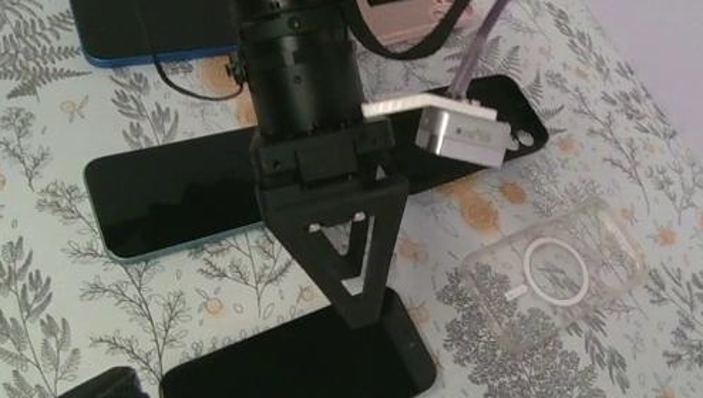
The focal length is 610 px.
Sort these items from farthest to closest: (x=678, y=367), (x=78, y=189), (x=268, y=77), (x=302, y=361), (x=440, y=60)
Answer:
(x=440, y=60) → (x=678, y=367) → (x=78, y=189) → (x=302, y=361) → (x=268, y=77)

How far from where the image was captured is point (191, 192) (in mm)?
397

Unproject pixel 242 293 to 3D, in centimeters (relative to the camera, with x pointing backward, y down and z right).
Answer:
(-38.1, 5.6, -6.3)

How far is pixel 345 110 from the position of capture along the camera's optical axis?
11.99 inches

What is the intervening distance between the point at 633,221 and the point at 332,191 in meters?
0.315

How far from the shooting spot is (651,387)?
41.4 cm

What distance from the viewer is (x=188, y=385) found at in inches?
13.52

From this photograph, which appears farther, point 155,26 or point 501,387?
point 155,26

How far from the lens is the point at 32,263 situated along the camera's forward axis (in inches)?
14.22

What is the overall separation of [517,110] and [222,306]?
0.943 feet

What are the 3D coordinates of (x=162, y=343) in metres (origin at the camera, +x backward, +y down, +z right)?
(-0.357, 0.079, -0.102)

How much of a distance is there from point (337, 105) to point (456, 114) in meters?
0.059

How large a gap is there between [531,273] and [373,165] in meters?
0.192

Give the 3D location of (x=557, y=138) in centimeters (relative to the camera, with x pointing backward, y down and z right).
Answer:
(-51.0, -5.2, 17.9)

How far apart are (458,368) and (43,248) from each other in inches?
9.94

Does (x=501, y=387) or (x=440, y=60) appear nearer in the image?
(x=501, y=387)

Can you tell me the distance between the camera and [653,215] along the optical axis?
1.626 ft

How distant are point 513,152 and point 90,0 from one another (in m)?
0.326

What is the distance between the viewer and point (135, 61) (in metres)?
0.438

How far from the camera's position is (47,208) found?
378 millimetres

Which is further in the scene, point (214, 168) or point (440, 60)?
point (440, 60)

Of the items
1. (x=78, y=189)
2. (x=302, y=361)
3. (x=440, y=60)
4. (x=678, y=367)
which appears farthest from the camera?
(x=440, y=60)

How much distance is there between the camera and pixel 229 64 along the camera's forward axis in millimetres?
438
